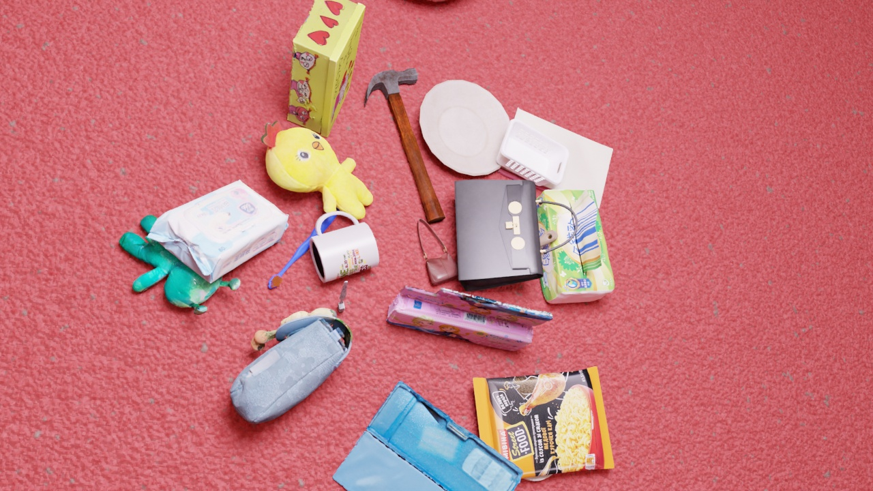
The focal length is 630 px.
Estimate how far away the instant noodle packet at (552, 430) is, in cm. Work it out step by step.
Endpoints: (478, 431), (605, 415)
Physical size ≈ 20.3 cm
Size in pixels = sqrt((605 - 478)^2 + (431 - 415)^2) = 128 px
Distance = focal length * physical size / size in pixels = 630 * 20.3 / 128 = 99.9 cm
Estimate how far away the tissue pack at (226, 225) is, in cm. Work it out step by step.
Endpoints: (147, 237), (287, 215)
Physical size ≈ 21.0 cm
Size in pixels = sqrt((287 - 147)^2 + (237 - 215)^2) = 142 px
Distance = focal length * physical size / size in pixels = 630 * 21.0 / 142 = 93.2 cm
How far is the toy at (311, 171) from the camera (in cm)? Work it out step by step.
Endpoints: (261, 138), (372, 202)
Physical size ≈ 20.9 cm
Size in pixels = sqrt((372 - 261)^2 + (202 - 138)^2) = 128 px
Distance = focal length * physical size / size in pixels = 630 * 20.9 / 128 = 102.9 cm
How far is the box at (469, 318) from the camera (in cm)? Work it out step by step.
Endpoints: (393, 300), (532, 333)
Physical size ≈ 22.1 cm
Size in pixels = sqrt((532 - 393)^2 + (333 - 300)^2) = 143 px
Distance = focal length * physical size / size in pixels = 630 * 22.1 / 143 = 97.4 cm
